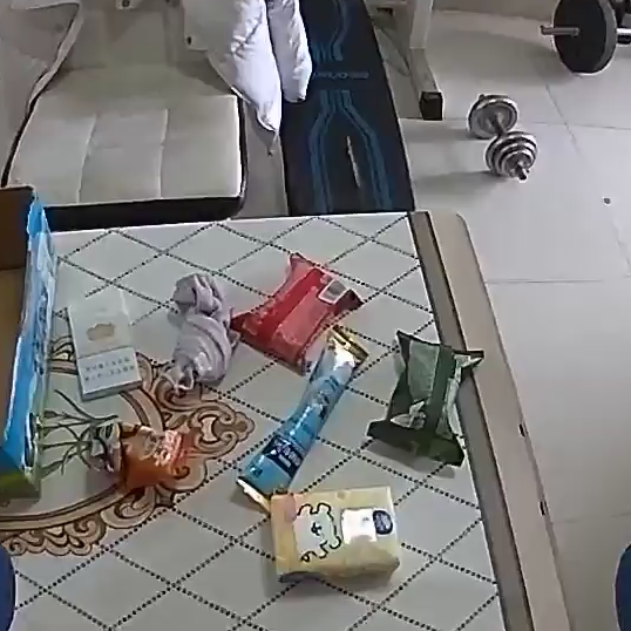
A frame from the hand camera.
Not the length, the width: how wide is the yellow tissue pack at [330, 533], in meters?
0.095 m.
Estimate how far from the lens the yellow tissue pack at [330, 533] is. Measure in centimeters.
53.5 cm.
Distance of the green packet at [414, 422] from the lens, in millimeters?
599 mm.
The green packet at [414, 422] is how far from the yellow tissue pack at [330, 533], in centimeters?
12.3 cm.
